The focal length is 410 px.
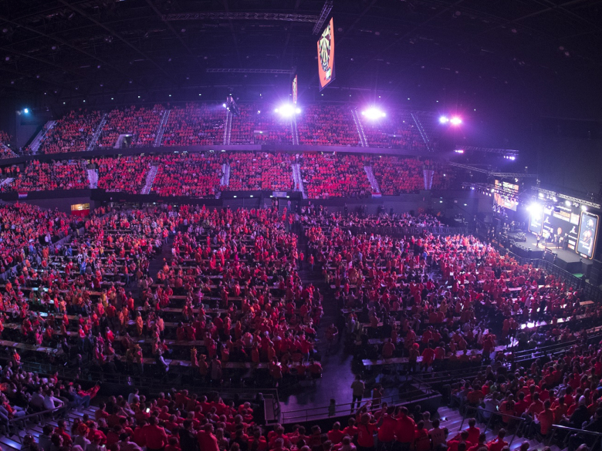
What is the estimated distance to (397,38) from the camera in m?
23.5

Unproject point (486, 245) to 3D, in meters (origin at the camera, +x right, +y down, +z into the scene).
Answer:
(10.27, 1.13, 25.09)

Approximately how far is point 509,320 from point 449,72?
74.7ft

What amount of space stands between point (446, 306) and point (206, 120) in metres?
35.3

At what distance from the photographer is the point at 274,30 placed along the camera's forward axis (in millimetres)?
22973

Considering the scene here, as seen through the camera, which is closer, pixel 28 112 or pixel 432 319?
pixel 432 319

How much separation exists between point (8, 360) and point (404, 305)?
43.5 ft

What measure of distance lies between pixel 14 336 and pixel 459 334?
14.1 metres

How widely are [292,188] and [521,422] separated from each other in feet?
95.7

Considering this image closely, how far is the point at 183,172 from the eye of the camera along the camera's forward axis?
37.4 meters

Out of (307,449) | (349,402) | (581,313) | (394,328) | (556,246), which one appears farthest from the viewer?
(556,246)

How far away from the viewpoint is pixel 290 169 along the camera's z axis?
3931cm

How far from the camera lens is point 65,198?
32851 millimetres

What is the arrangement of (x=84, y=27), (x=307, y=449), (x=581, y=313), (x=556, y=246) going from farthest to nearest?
(x=556, y=246)
(x=84, y=27)
(x=581, y=313)
(x=307, y=449)

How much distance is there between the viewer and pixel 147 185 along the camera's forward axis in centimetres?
3551

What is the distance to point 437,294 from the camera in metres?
16.2

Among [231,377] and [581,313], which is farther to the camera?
[581,313]

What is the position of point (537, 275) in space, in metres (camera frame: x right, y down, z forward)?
(9.75, 2.11, 18.98)

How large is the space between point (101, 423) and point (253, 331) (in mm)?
5829

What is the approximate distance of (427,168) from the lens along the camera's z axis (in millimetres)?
41702

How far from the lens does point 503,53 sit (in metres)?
23.4

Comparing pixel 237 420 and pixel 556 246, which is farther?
pixel 556 246

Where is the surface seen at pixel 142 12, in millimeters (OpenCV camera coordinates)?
(-7313, -9829, 17929)
